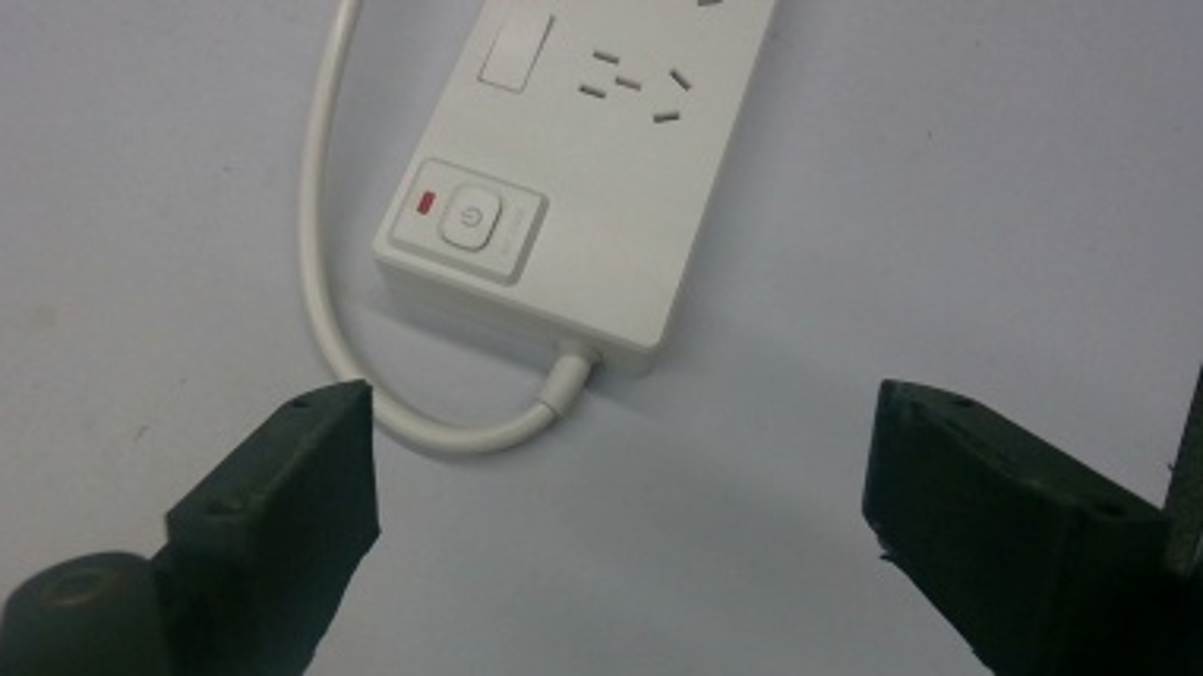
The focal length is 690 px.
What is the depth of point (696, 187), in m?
0.20
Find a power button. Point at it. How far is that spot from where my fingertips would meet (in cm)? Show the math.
Where the fingertips would meet: at (612, 418), depth ≈ 11.2 cm
Power button: at (468, 222), depth ≈ 18.9 cm
Forward = object depth - fingertip depth = 18.9 - 11.2 = 7.7 cm
Right of the fingertips ≈ -3.3 cm
Down from the fingertips ≈ -4.9 cm
Distance = √(forward² + right² + down²) = √(7.7² + (-3.3)² + (-4.9)²) = 9.7 cm
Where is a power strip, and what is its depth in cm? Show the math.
Position in the image: (541, 222)
Opposite edges: (443, 99), (712, 190)
Apparent span = √((712 - 443)² + (190 - 99)²) = 284 px
Physical span ≈ 8.2 cm
Depth = focal length · physical span / apparent span = 690 · 8.2 / 284 = 19.9 cm
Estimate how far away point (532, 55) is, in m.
0.20
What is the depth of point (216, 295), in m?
0.21
